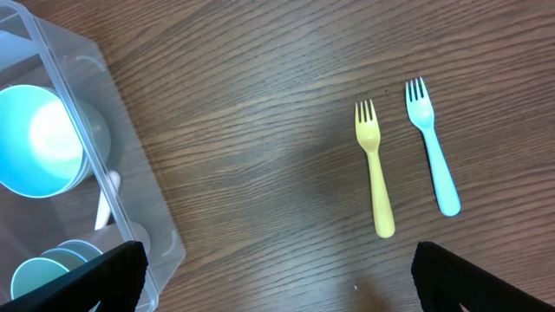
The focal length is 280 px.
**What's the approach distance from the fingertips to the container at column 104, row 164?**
6.3 inches

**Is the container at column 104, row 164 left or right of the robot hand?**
left

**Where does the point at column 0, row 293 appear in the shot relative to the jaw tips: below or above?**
below

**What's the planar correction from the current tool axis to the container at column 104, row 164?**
left: 6.3 inches, down: 1.7 inches

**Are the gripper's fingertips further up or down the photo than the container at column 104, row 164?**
down

